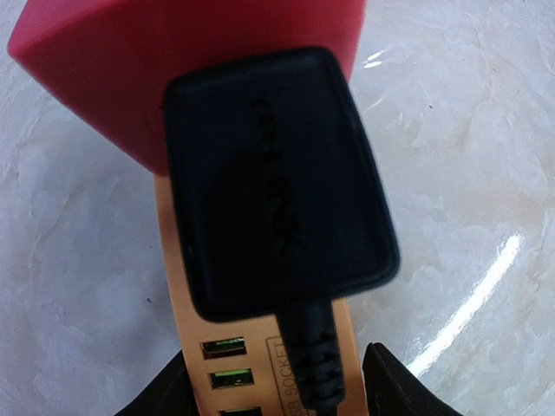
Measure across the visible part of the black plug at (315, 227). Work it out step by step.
Actual size ~ 3.4 cm
Edges: (183, 257), (388, 212)
Apparent size = sqrt((388 - 183)**2 + (257 - 212)**2) = 210 px
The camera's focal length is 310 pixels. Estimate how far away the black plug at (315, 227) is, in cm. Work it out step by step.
Distance from the camera = focal length * actual size / apparent size = 310 * 3.4 / 210 = 5.0 cm
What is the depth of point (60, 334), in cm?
11.0
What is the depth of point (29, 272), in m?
0.117
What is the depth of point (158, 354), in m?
0.108
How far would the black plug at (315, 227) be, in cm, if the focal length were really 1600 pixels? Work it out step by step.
Distance from the camera = focal length * actual size / apparent size = 1600 * 3.4 / 210 = 25.9 cm
